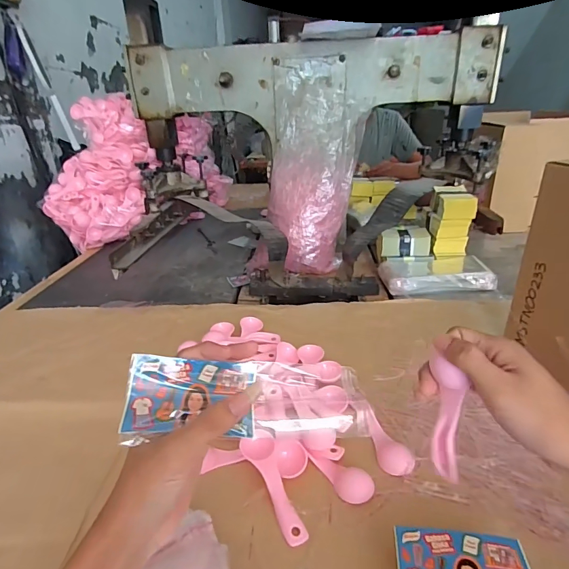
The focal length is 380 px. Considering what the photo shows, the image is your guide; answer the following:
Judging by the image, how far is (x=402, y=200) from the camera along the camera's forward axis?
0.753 meters

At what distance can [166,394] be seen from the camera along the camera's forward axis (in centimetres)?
28.4

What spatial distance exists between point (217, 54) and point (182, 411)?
2.440ft

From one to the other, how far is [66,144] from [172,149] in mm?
862

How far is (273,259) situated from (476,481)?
470 mm

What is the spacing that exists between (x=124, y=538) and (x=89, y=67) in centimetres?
193.4

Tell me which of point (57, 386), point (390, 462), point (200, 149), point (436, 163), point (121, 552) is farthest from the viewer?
point (200, 149)

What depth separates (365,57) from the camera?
2.486ft

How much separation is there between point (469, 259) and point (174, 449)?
0.696 m

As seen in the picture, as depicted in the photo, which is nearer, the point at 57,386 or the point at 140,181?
the point at 57,386

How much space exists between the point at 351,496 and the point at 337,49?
2.533 feet

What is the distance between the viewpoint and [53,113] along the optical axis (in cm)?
142.8

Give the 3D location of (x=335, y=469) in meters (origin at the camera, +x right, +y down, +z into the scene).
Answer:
(0.051, 0.184, 0.379)

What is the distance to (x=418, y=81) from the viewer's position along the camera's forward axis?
30.74 inches

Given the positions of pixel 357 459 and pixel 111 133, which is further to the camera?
pixel 111 133

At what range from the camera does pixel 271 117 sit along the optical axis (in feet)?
2.702

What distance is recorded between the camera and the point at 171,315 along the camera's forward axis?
0.668 metres

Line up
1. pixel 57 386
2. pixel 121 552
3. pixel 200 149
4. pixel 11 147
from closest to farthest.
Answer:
pixel 121 552
pixel 57 386
pixel 200 149
pixel 11 147

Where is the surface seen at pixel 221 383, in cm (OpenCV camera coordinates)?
(-4.9, 7.7, 29.5)

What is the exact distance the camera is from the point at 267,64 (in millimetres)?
775

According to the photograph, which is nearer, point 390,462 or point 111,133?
point 390,462

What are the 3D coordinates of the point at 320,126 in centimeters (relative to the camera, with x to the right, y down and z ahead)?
(7.6, -33.2, 80.2)

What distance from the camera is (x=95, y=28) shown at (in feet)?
5.509
